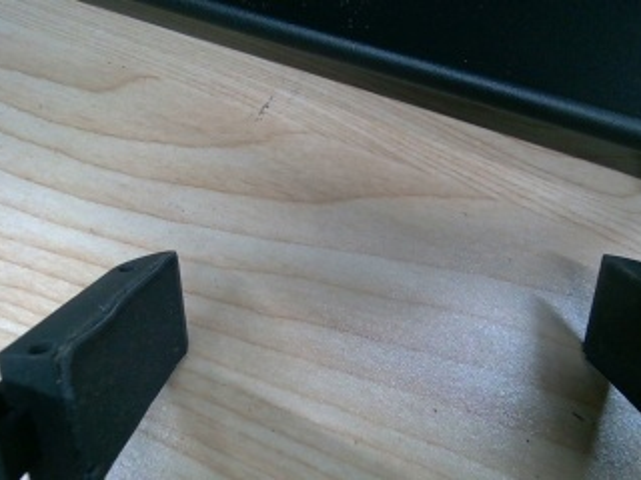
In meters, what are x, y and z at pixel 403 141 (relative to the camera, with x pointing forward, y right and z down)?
(0.151, 0.029, -0.035)

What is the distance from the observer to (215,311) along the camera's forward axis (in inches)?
4.99

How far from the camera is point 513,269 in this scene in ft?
0.421

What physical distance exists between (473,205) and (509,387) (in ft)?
0.187

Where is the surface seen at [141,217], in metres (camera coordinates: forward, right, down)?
(0.143, -0.057, -0.007)

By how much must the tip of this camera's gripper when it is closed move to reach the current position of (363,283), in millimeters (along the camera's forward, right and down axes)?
(18, -2, 6)

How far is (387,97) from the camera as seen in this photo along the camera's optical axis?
0.524ft

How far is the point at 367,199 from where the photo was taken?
0.466 ft

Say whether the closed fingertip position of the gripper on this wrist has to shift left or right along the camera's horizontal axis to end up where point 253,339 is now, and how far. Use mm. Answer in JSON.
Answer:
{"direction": "left", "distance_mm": 34}

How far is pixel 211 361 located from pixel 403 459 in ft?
0.180

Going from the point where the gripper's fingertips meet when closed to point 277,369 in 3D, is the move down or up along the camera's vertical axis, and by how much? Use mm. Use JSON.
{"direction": "down", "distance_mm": 29}

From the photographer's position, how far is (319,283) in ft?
0.426

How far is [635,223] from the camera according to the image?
13.1 centimetres

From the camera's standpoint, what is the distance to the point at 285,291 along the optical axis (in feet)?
0.425

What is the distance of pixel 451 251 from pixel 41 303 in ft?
0.404

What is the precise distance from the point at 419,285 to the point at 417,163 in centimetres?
4.4

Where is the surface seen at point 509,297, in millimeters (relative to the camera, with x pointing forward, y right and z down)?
(125, 56, 17)

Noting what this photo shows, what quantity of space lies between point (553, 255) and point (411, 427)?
0.068m

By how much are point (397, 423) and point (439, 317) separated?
0.103 ft

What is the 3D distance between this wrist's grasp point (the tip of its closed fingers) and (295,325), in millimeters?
31

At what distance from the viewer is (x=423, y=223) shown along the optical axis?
0.450ft

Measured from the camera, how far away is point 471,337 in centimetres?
12.0
